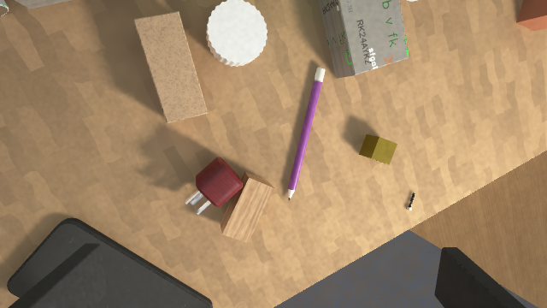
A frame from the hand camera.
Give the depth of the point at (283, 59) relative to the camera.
25.0 centimeters

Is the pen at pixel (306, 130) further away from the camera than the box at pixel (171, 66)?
Yes

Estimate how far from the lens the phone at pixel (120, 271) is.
23.8 centimeters

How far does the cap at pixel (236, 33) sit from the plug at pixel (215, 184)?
11.5 centimeters

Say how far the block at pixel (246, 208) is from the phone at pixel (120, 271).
11.6 centimeters

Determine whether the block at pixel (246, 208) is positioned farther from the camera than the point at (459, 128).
No

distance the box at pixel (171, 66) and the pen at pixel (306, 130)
12.4 centimeters

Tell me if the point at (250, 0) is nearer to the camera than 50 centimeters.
Yes

